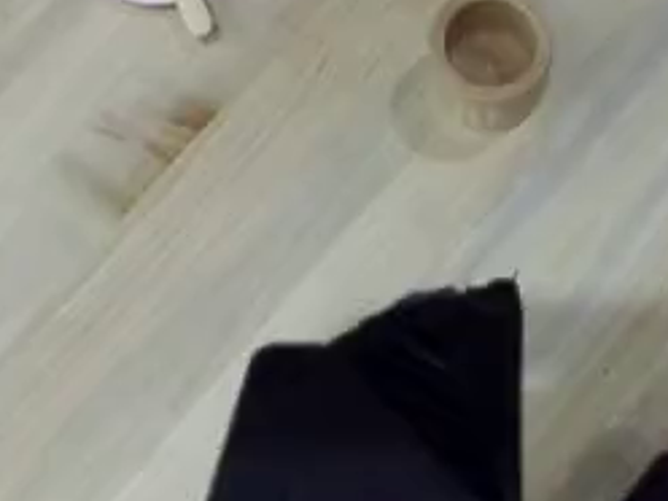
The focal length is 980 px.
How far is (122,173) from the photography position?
529mm

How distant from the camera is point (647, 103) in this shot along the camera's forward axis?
19.57 inches

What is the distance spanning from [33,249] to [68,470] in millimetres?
111

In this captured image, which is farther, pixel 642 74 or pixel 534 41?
pixel 642 74

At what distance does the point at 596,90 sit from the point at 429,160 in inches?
3.78

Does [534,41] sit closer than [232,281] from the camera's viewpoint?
Yes

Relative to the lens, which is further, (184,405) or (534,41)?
(184,405)

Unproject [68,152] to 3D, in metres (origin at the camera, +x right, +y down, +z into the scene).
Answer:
(-0.132, -0.050, 0.534)

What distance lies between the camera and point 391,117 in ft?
1.69

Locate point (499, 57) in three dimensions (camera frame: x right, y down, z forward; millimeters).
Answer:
(83, -97, 484)

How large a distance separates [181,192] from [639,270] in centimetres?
23.8

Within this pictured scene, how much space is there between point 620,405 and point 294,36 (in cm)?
25.6

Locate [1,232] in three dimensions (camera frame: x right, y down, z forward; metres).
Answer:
(-0.163, -0.009, 0.533)

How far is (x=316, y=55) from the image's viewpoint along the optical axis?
20.62 inches

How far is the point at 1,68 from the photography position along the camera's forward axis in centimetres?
54.5

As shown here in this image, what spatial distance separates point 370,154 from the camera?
1.685 ft

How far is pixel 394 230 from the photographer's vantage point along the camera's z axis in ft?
1.66

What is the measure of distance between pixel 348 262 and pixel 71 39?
0.19 m

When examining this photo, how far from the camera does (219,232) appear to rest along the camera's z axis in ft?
1.70

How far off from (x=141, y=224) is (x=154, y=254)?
17 millimetres

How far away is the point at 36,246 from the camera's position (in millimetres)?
530
